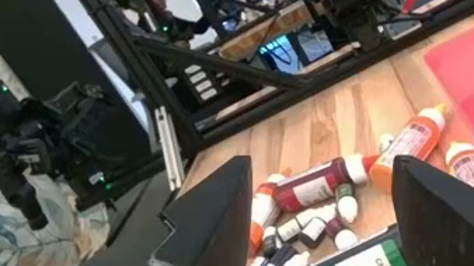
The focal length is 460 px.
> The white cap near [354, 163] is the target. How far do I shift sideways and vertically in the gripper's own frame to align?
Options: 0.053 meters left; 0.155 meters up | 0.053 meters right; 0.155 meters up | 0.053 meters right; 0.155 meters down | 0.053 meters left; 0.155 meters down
0.053 meters right; 0.155 meters down
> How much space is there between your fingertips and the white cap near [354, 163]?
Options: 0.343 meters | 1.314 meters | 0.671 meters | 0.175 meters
0.343 meters
